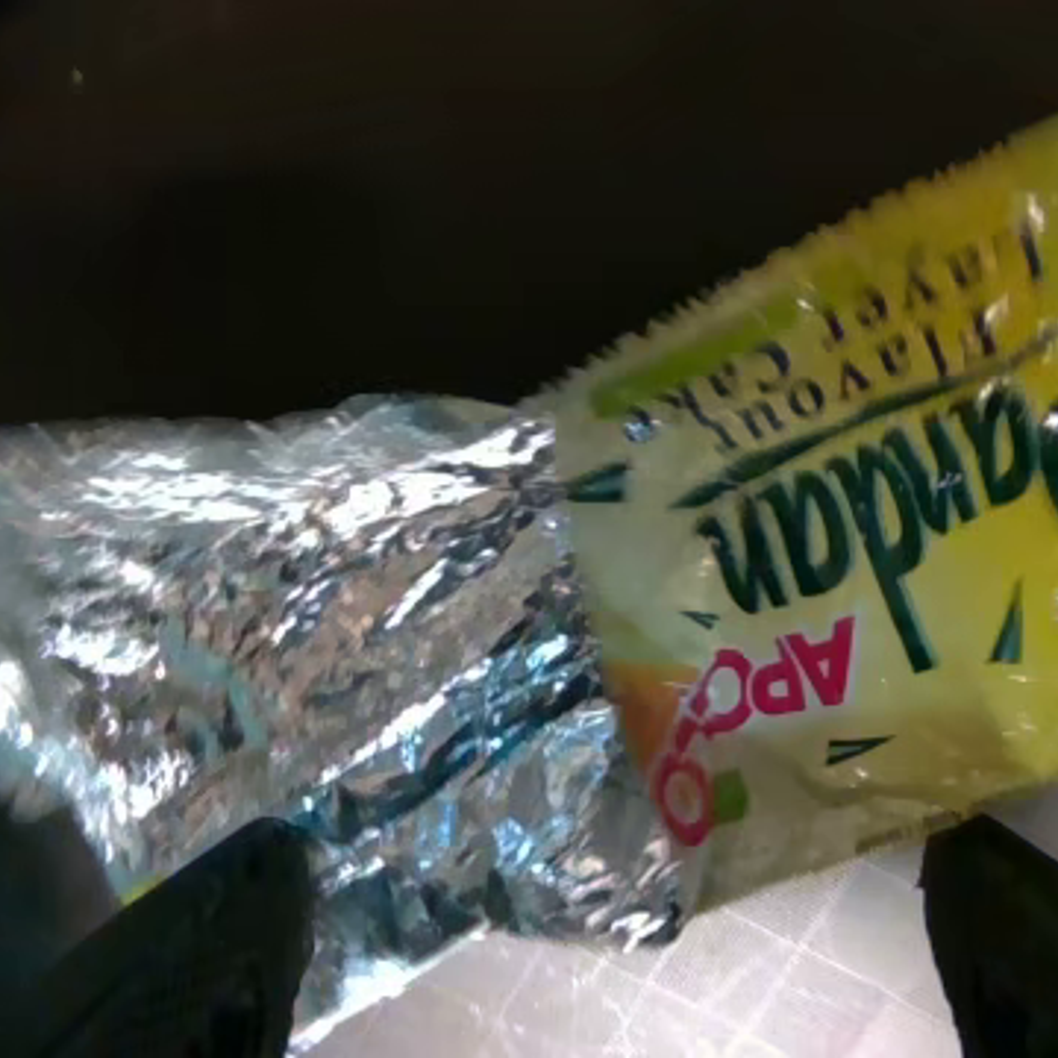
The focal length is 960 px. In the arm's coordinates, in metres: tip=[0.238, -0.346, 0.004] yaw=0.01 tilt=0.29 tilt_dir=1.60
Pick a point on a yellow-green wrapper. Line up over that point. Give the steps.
Yellow-green wrapper: at (985, 471)
Going straight down, the gripper lands at: (600, 868)
Error right in the image: about 0.033 m
Error up in the image: about 0.041 m
Image right, in the arm's axes = (cos(yaw), sin(yaw)) = (cos(0.01), sin(0.01)) = (1.000, 0.010)
Image up, in the arm's axes = (-sin(yaw), cos(yaw)) = (-0.010, 1.000)
Move = error right * image right + error up * image up = 0.033 * (1.000, 0.010) + 0.041 * (-0.010, 1.000) = (0.033, 0.041) m
Goal = tip + move = (0.238, -0.346) + (0.033, 0.041) = (0.271, -0.305) m
Length of the move = sqrt(0.033^2 + 0.041^2) = 0.053 m
Lined up to begin with (within 0.02 m)? 0.053 >= 0.02, so no
